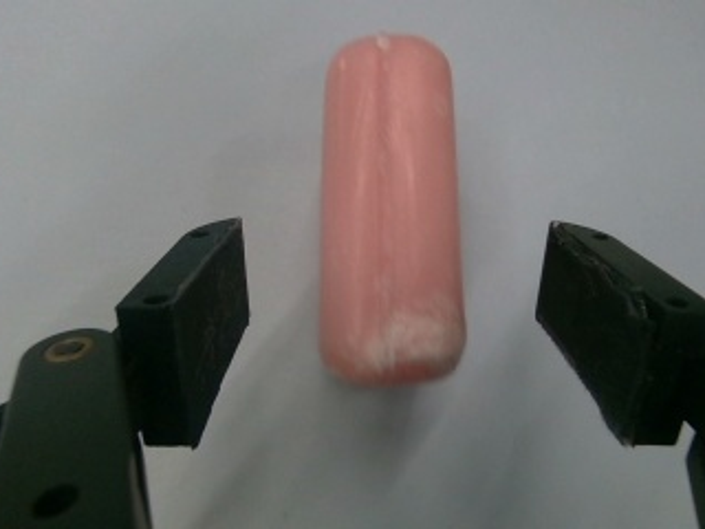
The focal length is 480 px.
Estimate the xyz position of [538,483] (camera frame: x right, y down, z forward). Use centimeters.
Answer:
(5.4, 6.3, 13.6)

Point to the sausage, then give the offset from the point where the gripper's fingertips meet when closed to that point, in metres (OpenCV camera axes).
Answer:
[391, 208], offset (0.000, -0.007, -0.012)

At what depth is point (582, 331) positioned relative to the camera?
0.09 meters

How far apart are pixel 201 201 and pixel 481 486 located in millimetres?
120

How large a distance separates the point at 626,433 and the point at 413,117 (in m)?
0.07

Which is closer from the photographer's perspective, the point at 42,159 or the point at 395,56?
the point at 395,56

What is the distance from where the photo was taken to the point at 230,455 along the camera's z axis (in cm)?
13.5

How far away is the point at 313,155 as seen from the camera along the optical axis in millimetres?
157

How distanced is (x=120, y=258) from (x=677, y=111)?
195 millimetres

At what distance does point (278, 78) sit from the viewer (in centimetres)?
16.3

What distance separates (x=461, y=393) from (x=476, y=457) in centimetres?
1.8

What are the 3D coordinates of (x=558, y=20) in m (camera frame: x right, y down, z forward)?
(0.076, -0.089, 0.172)

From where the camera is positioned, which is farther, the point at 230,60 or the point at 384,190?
the point at 230,60

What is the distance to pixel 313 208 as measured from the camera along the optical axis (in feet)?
0.50

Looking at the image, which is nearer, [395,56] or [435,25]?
[395,56]

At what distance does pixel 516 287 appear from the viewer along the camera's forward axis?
0.15 meters

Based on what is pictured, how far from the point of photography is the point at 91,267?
0.480 feet

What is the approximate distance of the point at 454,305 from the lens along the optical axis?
9.3cm
